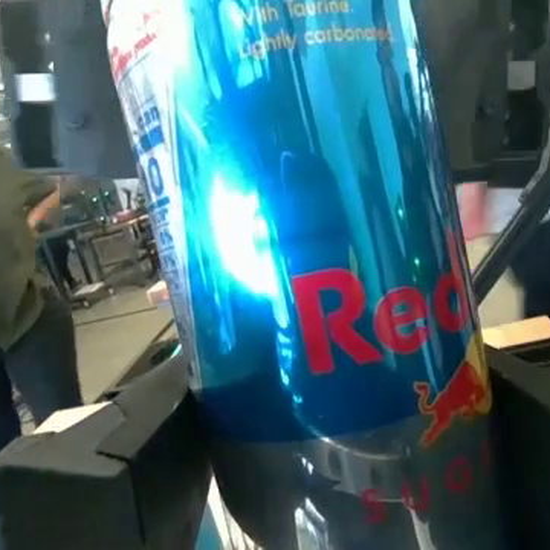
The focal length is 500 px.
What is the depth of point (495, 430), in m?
0.081
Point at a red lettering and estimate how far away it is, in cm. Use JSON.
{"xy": [401, 310], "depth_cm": 7.1}
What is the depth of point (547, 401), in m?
0.076
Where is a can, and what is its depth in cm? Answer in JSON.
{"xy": [275, 93], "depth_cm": 6.9}
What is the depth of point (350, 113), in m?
0.070
